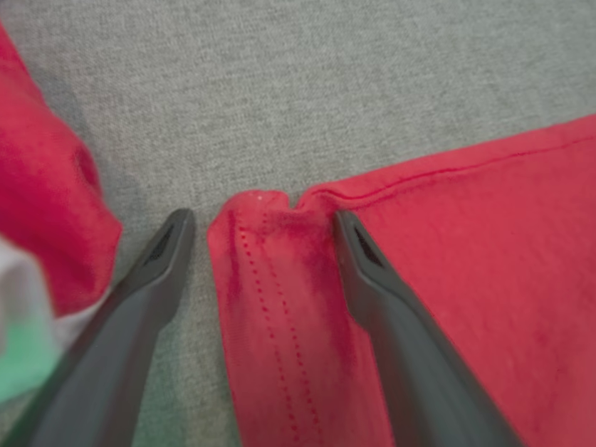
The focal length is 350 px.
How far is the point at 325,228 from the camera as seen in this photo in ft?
0.345

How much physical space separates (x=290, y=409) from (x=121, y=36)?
12.5cm

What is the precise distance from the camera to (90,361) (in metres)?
0.059

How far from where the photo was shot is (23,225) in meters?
0.058

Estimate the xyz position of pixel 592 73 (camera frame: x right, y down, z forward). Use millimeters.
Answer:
(107, -55, 133)

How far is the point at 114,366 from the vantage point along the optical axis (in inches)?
2.39

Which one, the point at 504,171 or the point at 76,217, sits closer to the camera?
the point at 76,217

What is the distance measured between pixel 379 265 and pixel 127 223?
6.9 centimetres

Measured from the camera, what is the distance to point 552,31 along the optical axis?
0.442 ft

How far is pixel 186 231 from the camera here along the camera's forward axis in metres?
0.092

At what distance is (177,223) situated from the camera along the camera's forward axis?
9.1 cm

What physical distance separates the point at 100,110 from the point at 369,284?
9.3 centimetres

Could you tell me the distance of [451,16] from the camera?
129 millimetres

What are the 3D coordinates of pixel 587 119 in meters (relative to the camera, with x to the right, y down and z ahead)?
(0.099, -0.036, 0.127)

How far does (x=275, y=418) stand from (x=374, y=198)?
0.219 ft

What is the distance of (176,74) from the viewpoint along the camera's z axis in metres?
0.106

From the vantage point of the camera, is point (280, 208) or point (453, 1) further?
point (453, 1)

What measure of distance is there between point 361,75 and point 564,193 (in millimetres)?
76

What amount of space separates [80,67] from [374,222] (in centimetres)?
10.5

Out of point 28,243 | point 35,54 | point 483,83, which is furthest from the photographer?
point 483,83

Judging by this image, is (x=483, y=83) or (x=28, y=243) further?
(x=483, y=83)

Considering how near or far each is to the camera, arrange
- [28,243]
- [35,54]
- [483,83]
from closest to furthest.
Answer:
1. [28,243]
2. [35,54]
3. [483,83]

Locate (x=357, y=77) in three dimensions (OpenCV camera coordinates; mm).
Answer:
(19, -48, 116)
